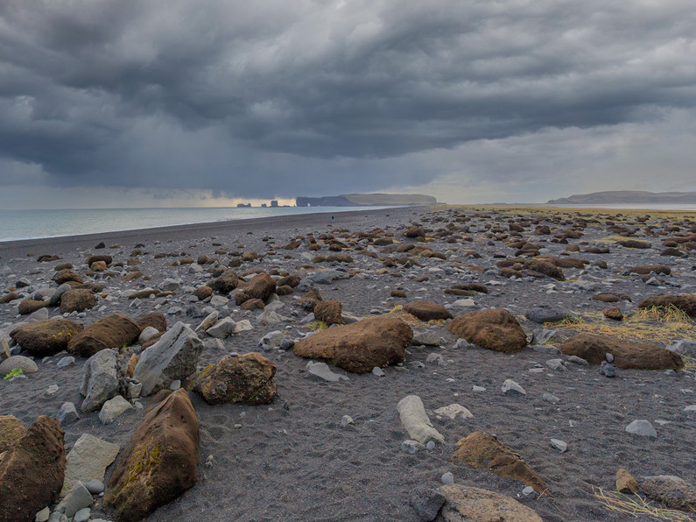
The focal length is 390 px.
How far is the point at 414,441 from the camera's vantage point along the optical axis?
135 inches

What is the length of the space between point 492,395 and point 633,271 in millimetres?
8556

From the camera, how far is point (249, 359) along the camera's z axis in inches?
174

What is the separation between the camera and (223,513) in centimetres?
272

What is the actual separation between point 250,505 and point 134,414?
1.88 meters

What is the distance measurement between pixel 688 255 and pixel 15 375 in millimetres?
17571

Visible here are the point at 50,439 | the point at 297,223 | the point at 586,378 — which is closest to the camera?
the point at 50,439

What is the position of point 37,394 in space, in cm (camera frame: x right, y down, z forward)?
(-355, 153, 436)

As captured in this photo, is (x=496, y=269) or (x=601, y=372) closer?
(x=601, y=372)

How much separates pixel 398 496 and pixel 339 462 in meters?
0.65

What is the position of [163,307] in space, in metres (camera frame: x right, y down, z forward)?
(-3.91, 0.99, 8.14)

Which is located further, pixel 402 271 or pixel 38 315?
pixel 402 271

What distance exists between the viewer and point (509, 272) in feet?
34.1

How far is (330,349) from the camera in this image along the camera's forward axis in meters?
5.20

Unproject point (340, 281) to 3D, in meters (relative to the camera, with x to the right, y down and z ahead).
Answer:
(-0.22, 0.55, 10.40)

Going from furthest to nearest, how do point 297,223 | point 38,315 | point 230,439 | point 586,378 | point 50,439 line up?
point 297,223 > point 38,315 > point 586,378 > point 230,439 > point 50,439

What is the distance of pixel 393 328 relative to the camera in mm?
5607

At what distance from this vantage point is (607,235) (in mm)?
21035

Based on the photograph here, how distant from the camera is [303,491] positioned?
9.60ft

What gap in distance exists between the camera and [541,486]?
2.81m

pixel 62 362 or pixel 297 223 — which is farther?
pixel 297 223

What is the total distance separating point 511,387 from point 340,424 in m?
2.00

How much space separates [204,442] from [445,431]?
86.2 inches
